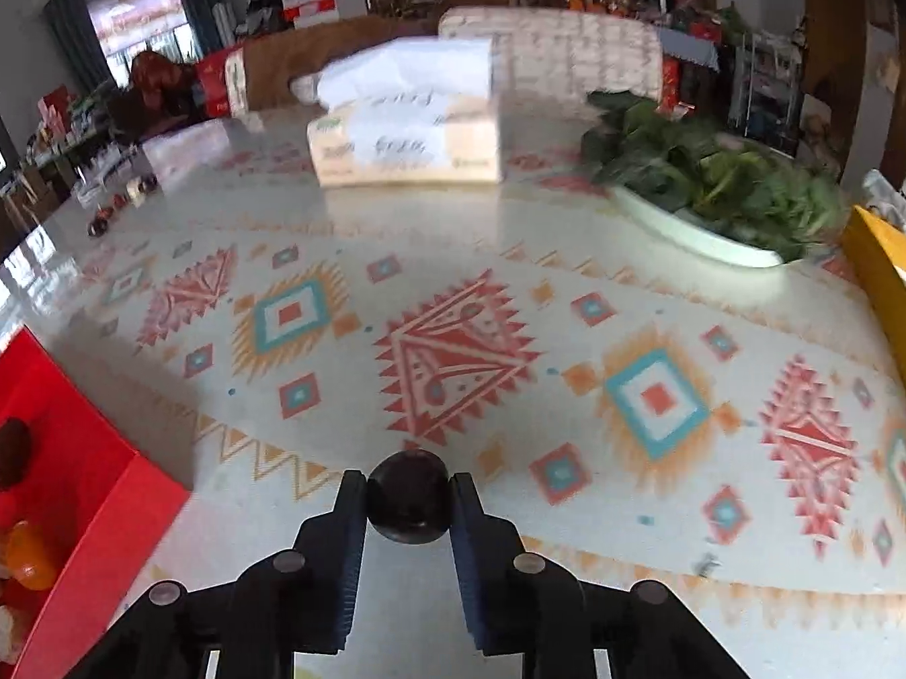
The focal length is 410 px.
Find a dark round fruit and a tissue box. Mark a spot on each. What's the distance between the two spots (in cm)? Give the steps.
Dark round fruit: at (408, 506), depth: about 10.9 cm
Tissue box: at (404, 144), depth: about 25.5 cm
Offset across the image: about 19.7 cm
Depth offset = 25.5 - 10.9 = 14.6 cm
Straight-line distance = sqrt(offset across the image^2 + depth offset^2) = sqrt(19.7^2 + 14.6^2) = 24.5 cm
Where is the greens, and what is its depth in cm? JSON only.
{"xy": [710, 180], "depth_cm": 17.7}
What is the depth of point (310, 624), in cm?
6.6
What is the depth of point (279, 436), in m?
0.167
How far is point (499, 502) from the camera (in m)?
0.136
